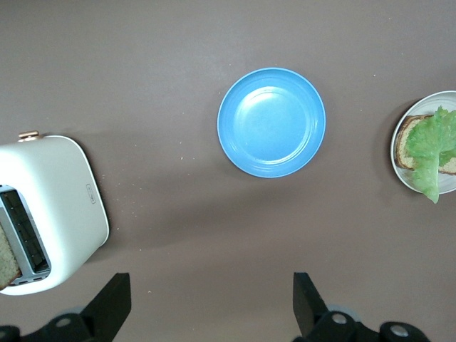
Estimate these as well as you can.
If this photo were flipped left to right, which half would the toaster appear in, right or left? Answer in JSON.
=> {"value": "right"}
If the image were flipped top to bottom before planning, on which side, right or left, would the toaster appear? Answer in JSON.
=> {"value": "left"}
